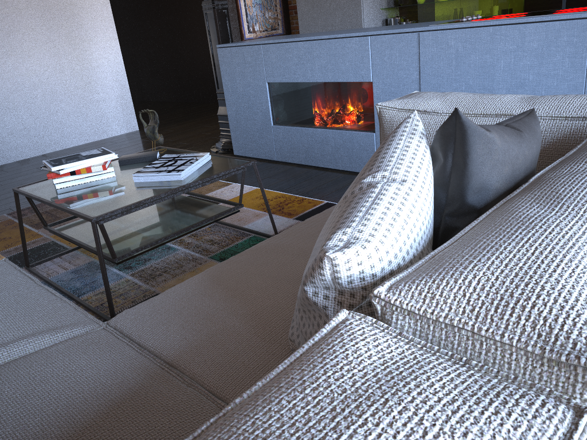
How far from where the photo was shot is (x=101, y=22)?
5.19 m

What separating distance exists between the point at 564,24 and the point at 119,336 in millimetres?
2139

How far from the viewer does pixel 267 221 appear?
8.56 feet

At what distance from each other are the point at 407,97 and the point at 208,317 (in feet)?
3.69

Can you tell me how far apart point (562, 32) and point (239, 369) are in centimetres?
206

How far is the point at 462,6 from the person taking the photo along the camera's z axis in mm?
5002

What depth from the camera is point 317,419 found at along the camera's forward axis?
0.40 metres

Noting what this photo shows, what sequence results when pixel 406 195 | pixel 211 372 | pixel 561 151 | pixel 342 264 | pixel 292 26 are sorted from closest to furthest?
pixel 342 264 < pixel 406 195 < pixel 211 372 < pixel 561 151 < pixel 292 26

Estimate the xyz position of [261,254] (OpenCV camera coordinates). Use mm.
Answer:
(-86, 84, 1356)

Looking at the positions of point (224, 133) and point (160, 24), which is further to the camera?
point (160, 24)

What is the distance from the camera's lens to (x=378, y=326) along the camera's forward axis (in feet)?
1.77

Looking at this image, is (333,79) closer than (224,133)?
Yes

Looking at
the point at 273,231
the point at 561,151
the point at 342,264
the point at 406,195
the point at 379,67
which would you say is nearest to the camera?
the point at 342,264

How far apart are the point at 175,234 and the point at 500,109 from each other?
1258 millimetres

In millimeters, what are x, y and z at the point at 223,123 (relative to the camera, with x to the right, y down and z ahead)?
(-579, -831, 4228)

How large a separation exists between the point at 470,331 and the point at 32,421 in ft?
2.27

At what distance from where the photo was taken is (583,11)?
214 cm

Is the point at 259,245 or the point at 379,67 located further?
the point at 379,67

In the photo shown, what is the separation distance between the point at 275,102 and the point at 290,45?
1.41 ft

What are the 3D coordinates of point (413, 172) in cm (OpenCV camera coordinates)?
(19, -8, 82)

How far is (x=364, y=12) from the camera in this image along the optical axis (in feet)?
17.8

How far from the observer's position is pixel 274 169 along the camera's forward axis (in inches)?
139

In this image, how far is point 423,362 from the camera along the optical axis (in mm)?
473
